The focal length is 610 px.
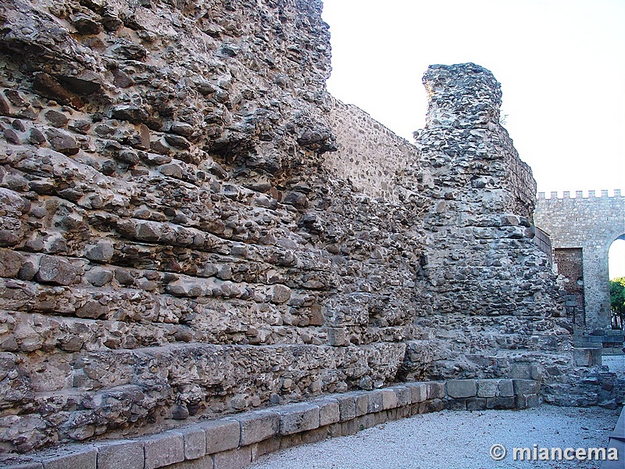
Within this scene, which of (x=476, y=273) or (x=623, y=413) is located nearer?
(x=623, y=413)

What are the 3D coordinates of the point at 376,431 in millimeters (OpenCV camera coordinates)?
(690, 2113, 6551)

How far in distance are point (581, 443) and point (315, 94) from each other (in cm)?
468

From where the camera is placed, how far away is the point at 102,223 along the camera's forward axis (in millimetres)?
4492

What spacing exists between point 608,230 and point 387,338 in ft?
74.1

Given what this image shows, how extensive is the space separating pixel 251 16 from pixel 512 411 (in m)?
6.03

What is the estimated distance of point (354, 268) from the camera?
7.71 metres

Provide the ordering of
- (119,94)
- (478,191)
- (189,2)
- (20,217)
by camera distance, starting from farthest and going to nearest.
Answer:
(478,191) → (189,2) → (119,94) → (20,217)

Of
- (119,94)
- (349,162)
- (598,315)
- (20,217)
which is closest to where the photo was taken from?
(20,217)

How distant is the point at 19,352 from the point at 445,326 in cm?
687

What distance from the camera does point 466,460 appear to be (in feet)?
18.2

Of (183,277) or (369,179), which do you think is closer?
(183,277)

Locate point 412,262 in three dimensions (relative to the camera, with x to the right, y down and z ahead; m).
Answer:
(1.52, 0.42, 9.31)

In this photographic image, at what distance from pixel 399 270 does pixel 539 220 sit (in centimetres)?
2094

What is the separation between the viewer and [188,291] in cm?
510

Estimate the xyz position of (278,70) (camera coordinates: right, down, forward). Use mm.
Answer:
(-371, -1787, 6676)

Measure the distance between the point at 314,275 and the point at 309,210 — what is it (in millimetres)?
795

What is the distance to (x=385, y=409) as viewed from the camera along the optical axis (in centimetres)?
710

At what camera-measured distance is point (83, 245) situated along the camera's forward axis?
4.36 meters

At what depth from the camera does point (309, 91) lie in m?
7.02

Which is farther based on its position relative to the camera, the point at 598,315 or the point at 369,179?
the point at 598,315

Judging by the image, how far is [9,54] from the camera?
13.5ft

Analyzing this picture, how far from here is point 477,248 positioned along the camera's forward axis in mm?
9594
